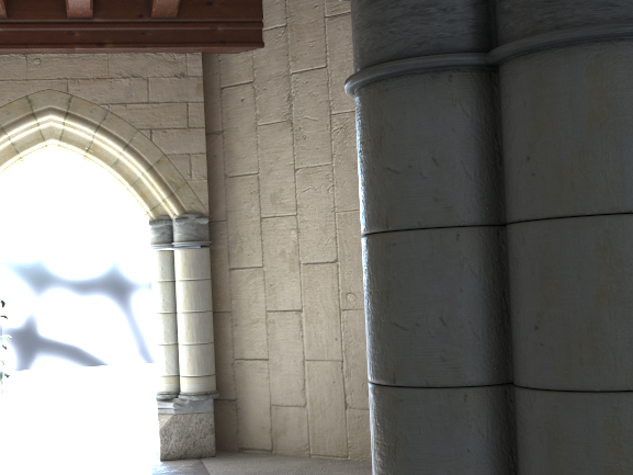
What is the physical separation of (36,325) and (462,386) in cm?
760

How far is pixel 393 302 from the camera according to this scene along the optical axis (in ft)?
4.78

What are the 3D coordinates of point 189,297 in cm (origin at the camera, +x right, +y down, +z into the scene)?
(-92, 43, 695)

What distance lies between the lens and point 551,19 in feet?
4.39

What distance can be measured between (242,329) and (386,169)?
5745mm

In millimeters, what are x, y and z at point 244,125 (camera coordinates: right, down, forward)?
(-534, -818, 7145)

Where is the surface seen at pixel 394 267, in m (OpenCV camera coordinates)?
(0.11, 0.04, 1.46)

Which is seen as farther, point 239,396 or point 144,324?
point 144,324

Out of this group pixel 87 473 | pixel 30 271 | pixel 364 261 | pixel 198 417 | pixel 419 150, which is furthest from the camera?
pixel 30 271

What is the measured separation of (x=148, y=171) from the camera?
22.8 feet

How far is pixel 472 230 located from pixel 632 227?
0.73ft

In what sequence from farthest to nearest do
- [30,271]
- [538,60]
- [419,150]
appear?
[30,271] → [419,150] → [538,60]

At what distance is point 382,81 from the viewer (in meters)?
1.47

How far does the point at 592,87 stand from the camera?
1.31 m

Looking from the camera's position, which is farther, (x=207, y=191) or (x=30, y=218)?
(x=30, y=218)

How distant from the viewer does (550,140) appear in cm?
134

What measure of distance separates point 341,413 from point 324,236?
1.22m

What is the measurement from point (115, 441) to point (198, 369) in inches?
54.9

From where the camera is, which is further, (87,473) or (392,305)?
(87,473)

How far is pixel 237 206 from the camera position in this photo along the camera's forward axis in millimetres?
7168

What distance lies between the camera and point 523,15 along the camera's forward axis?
4.49 ft

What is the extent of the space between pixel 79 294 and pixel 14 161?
1.98 m

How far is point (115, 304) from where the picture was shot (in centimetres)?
867
